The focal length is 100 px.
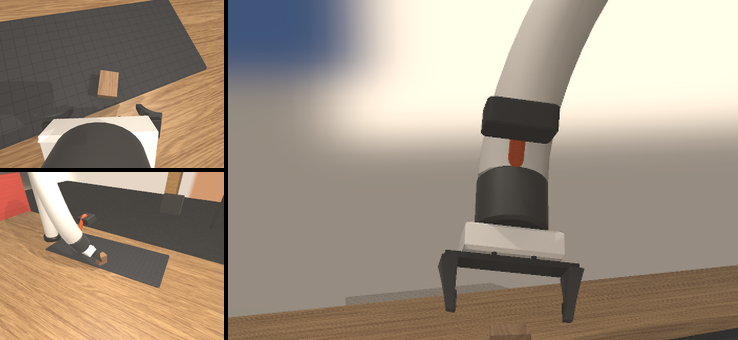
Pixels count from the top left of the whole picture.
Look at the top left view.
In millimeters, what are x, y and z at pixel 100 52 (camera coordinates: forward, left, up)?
(210, 24, 67)

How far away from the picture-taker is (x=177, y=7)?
28.2 cm

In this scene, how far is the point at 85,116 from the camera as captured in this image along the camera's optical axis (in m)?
0.176

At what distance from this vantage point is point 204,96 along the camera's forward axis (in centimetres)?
22.7

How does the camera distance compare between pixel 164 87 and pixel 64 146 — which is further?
pixel 164 87

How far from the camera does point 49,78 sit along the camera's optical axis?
0.182m

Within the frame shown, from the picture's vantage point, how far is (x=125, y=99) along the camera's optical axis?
195 millimetres

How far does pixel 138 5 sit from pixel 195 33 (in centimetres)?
17.3

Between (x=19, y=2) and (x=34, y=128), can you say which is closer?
(x=34, y=128)

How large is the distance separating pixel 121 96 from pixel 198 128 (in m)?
0.176

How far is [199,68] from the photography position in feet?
0.793

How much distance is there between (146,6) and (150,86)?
0.220 m

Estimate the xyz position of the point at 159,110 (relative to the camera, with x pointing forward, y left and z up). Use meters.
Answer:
(0.201, -0.096, -0.055)

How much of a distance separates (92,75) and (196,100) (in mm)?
237

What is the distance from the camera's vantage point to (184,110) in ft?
0.690

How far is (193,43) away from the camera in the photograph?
0.847 ft

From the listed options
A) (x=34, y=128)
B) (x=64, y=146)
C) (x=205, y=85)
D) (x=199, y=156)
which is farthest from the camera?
(x=205, y=85)
